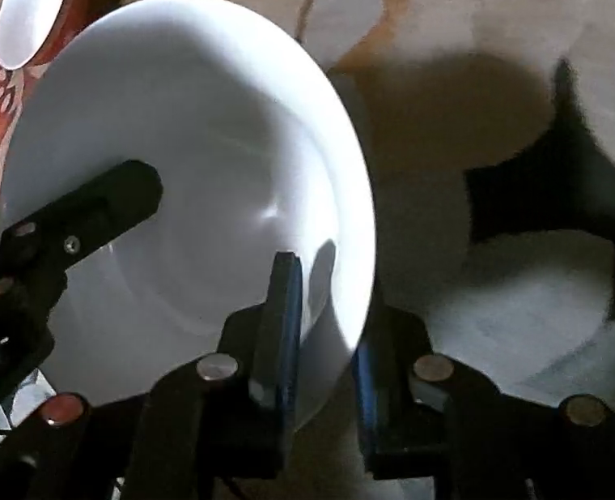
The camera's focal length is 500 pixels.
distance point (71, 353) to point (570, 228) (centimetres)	20.6
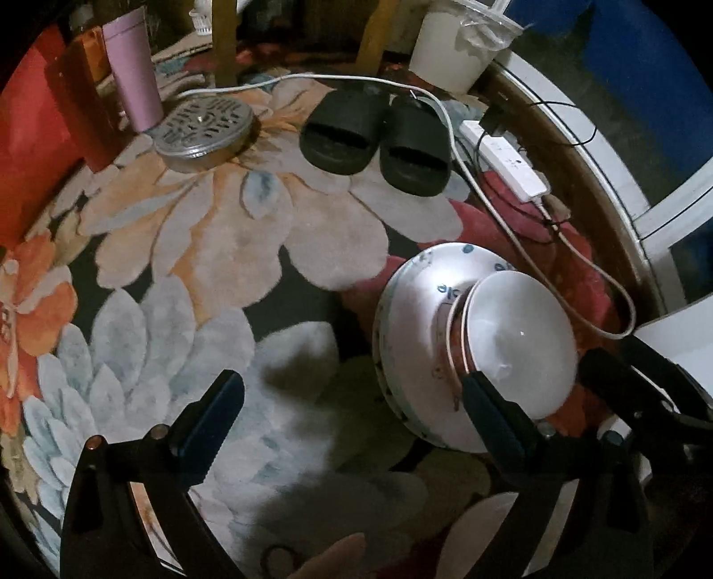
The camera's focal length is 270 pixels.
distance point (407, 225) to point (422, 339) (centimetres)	14.1
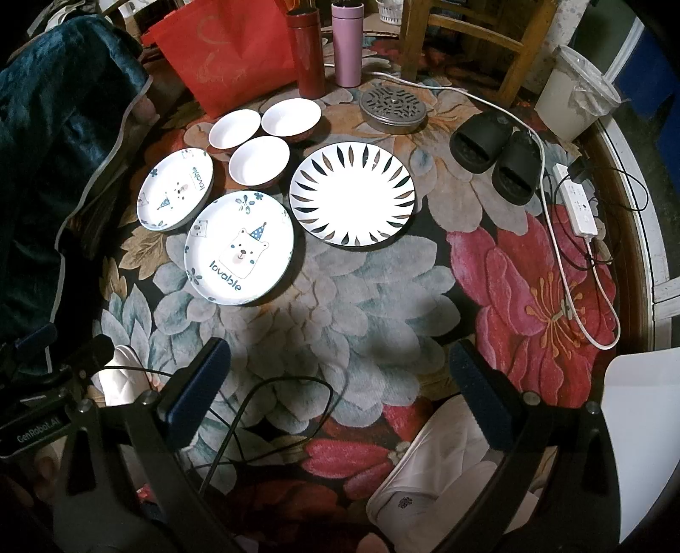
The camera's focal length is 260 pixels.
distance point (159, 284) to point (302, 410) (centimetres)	33.1
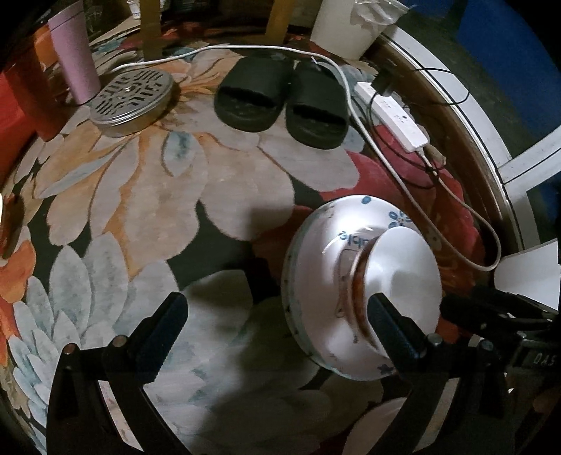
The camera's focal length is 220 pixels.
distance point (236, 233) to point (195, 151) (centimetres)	11.8
